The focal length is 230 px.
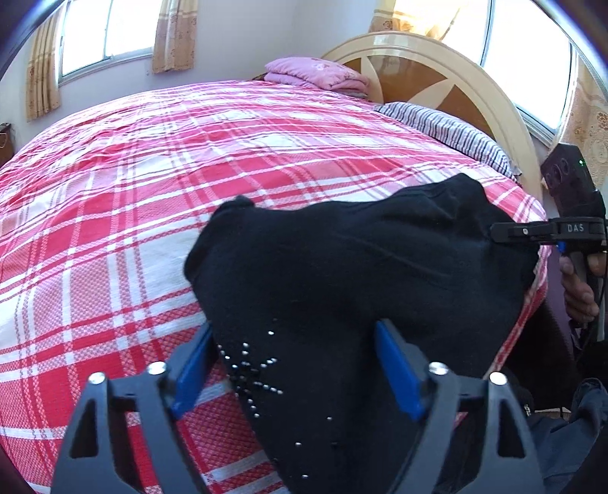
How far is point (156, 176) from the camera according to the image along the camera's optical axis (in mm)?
199

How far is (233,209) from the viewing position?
120mm

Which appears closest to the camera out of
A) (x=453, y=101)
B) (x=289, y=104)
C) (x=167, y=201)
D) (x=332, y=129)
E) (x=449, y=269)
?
(x=449, y=269)

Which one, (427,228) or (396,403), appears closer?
(396,403)

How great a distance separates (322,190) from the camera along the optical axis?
0.701ft

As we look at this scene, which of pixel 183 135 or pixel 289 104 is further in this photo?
pixel 289 104

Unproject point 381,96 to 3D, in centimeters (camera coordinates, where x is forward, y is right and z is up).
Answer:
(109.0, 51.2, 98.7)

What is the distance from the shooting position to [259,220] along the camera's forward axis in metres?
0.117

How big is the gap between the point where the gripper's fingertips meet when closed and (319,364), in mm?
40

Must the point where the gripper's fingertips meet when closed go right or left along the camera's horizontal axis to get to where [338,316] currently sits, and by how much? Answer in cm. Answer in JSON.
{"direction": "right", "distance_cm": 1.9}

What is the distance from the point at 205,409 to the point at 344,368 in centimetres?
7.0

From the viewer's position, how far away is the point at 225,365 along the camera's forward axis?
3.41 inches

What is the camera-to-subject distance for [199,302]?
0.350 ft

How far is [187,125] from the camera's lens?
320 mm

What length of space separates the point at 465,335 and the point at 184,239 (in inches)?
7.64

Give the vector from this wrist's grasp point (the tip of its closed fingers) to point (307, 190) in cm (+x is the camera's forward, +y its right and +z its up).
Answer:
(7.9, 1.0, 9.9)

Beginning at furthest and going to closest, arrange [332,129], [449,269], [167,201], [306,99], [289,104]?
1. [306,99]
2. [289,104]
3. [332,129]
4. [167,201]
5. [449,269]

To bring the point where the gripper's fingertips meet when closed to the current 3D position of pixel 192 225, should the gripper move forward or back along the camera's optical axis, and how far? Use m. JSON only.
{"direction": "forward", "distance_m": 0.025}

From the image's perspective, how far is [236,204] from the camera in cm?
12.4

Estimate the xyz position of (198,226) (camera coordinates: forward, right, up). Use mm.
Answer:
(156, -71, 24)

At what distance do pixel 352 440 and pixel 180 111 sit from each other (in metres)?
0.601

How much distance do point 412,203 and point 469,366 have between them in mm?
120

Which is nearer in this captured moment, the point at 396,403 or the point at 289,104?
the point at 396,403

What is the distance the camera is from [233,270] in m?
0.104

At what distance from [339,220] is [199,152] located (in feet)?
0.700

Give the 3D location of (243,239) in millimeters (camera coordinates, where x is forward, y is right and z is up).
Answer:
(110, -26, 10)
